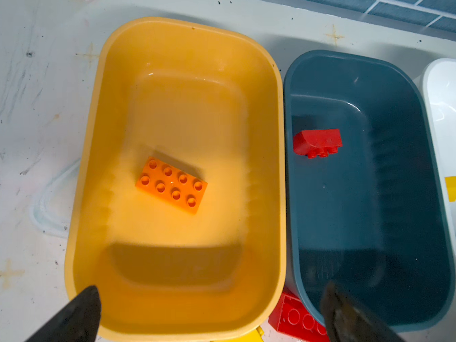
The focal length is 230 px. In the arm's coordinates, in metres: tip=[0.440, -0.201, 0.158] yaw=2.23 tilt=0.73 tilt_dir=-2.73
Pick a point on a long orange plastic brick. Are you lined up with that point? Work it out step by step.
Long orange plastic brick: pixel (163, 181)
Where the gripper would land, going straight down: (179, 250)
Offset right in the image ≈ -0.018 m
Offset up in the image ≈ 0.062 m
Image right, in the arm's axes = (cos(yaw), sin(yaw)) = (cos(2.23), sin(2.23)) = (-0.612, 0.790)
Image up, in the arm's axes = (-sin(yaw), cos(yaw)) = (-0.790, -0.612)
Move = offset right · image right + offset up · image up = -0.018 · (-0.612, 0.790) + 0.062 · (-0.790, -0.612) = (-0.038, -0.052) m
New position = tip + move = (0.440, -0.201) + (-0.038, -0.052) = (0.402, -0.253) m
Length of the move = √((-0.038)² + (-0.052)²) = 0.064 m
Lined up (within 0.02 m)? 0.064 ≥ 0.02, so no
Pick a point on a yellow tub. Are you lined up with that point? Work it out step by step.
Yellow tub: pixel (186, 274)
Where the gripper would land, going straight down: (179, 250)
Offset right in the image ≈ 0.008 m
Offset up in the image ≈ -0.021 m
Image right, in the arm's axes = (cos(yaw), sin(yaw)) = (cos(2.23), sin(2.23)) = (-0.612, 0.790)
Image up, in the arm's axes = (-sin(yaw), cos(yaw)) = (-0.790, -0.612)
Move = offset right · image right + offset up · image up = 0.008 · (-0.612, 0.790) + (-0.021) · (-0.790, -0.612) = (0.012, 0.019) m
New position = tip + move = (0.440, -0.201) + (0.012, 0.019) = (0.452, -0.182) m
Length of the move = √(0.012² + 0.019²) = 0.022 m
Lined up (within 0.02 m)? 0.022 ≥ 0.02, so no
